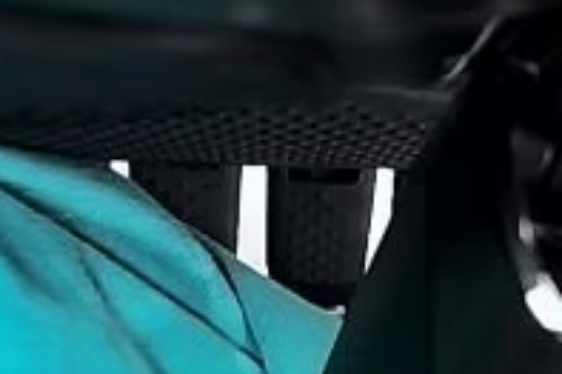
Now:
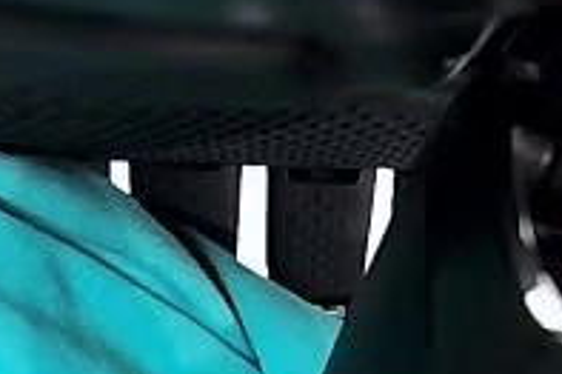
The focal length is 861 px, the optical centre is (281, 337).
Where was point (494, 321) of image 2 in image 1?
on the gripper
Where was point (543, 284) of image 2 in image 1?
on the gripper
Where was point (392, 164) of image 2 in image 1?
on the gripper
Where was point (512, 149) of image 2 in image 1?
on the gripper
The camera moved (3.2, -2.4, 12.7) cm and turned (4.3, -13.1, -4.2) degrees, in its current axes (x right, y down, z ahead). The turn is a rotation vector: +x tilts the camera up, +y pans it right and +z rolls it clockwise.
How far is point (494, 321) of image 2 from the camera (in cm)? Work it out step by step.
In image 1: it moves with the camera, so can't triangulate
Estimated depth ≈ 6.0 cm
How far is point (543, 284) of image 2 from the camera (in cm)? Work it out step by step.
In image 1: it moves with the camera, so can't triangulate
Estimated depth ≈ 5.7 cm
